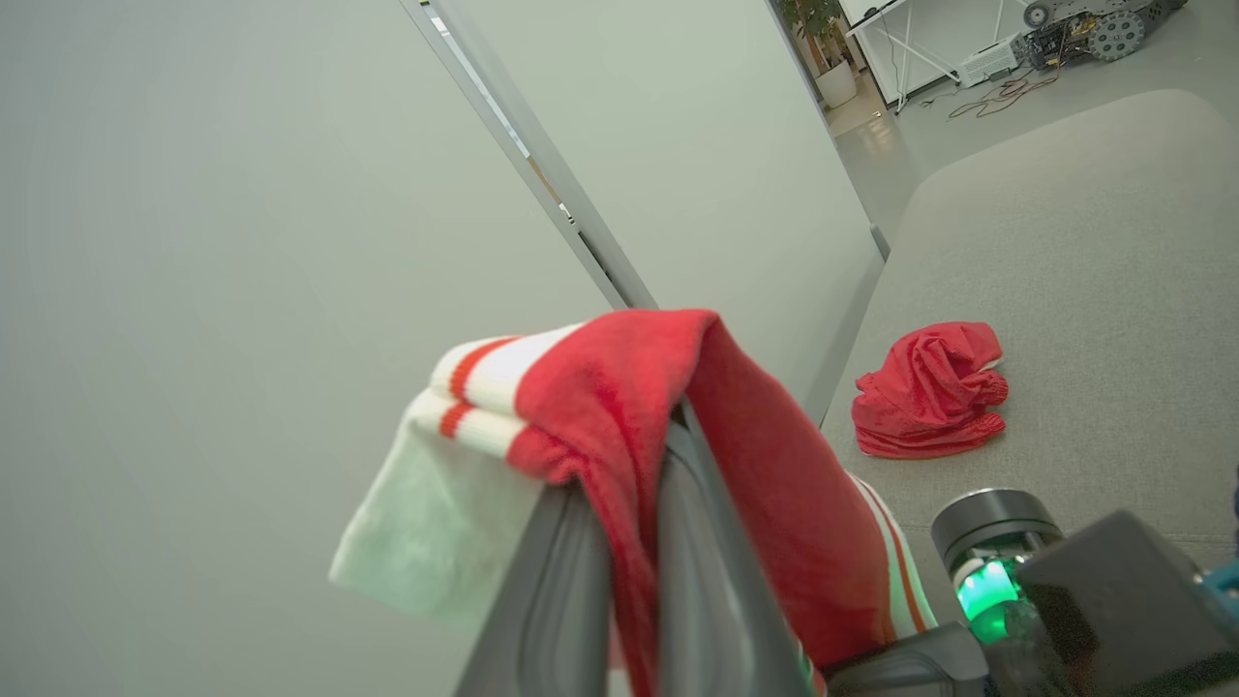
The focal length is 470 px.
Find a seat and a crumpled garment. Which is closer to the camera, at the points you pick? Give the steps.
Seat: pixel (1114, 241), depth ≈ 59.2 cm
Crumpled garment: pixel (928, 386), depth ≈ 47.7 cm
Depths: 47.7 < 59.2
Closer: crumpled garment
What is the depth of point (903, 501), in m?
0.495
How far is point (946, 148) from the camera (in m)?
2.465
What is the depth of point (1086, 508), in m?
0.384
